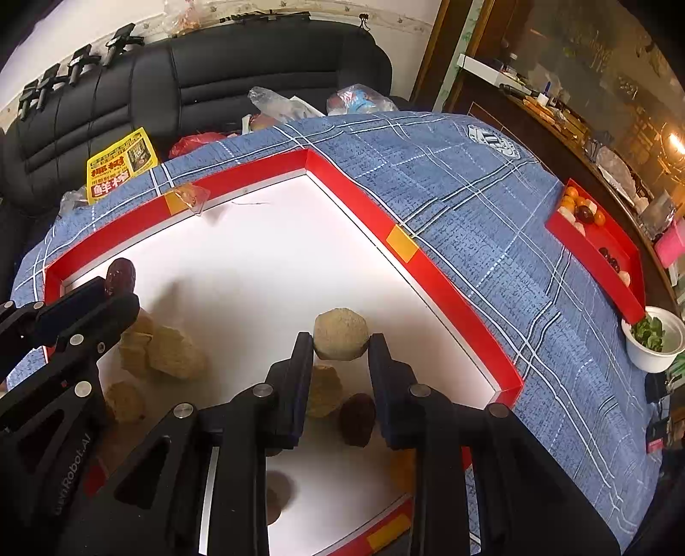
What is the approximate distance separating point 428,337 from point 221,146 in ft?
0.897

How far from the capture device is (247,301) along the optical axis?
161 millimetres

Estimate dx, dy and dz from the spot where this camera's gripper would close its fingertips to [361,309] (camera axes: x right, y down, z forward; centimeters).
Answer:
(1.3, -1.7, 4.4)

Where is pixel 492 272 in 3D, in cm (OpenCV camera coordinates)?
(14.2, -0.6, 21.5)

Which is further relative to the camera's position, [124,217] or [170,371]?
[124,217]

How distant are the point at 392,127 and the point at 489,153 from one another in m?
0.182

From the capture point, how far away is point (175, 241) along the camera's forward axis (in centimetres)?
17.4

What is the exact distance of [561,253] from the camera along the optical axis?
267 millimetres

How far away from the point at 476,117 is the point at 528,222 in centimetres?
76.0

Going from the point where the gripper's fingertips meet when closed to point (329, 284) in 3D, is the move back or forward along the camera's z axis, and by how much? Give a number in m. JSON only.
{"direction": "forward", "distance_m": 0.049}

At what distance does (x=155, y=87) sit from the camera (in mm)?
562

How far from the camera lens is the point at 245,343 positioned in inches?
5.76

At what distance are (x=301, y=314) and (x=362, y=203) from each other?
0.099 meters

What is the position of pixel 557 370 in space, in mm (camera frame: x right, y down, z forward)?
(205, 86, 173)

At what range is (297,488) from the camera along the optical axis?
10.7 cm

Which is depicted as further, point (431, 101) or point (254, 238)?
point (431, 101)

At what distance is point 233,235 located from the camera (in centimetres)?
18.6

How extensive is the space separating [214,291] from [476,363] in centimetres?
18.8

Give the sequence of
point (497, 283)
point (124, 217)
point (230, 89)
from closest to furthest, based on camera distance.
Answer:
point (124, 217) < point (497, 283) < point (230, 89)

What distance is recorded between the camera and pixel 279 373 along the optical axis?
86 millimetres

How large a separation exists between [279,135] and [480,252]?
0.819ft

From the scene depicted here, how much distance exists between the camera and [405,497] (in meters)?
0.110

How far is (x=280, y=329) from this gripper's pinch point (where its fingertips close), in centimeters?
4.6

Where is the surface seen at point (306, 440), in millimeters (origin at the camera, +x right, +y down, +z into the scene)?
(-18, 88, 123)

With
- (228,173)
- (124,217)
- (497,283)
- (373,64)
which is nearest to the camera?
(124,217)

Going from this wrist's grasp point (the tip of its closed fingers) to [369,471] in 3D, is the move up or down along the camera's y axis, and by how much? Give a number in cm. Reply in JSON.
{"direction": "down", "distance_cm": 7.2}

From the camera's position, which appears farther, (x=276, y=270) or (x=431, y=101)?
(x=431, y=101)
